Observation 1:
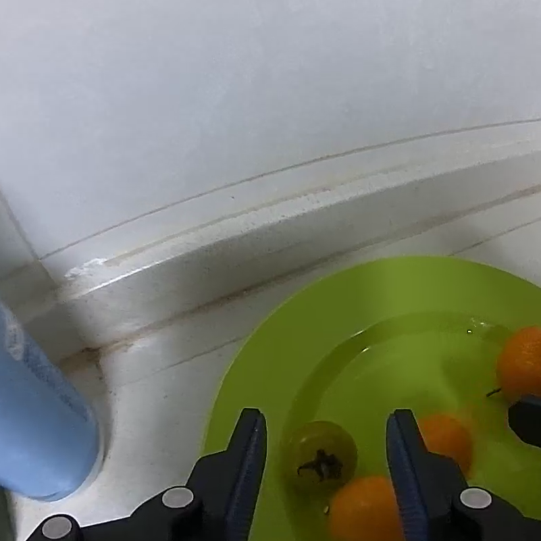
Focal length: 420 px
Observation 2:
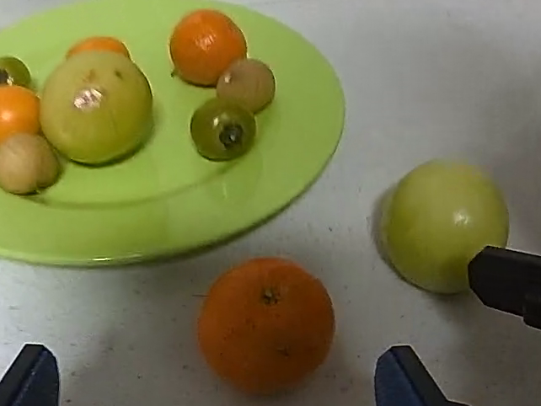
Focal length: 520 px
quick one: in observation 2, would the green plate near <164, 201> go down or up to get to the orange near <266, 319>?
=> down
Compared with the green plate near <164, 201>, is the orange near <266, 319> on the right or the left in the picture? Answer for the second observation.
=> right
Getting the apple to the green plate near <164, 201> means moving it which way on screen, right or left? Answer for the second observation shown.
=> left
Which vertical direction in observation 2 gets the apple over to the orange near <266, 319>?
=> down
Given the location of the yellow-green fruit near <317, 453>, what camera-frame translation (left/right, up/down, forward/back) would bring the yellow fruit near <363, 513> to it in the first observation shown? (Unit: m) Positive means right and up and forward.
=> (-0.016, +0.018, +0.016)
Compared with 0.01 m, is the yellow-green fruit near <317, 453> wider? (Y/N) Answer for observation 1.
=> Y
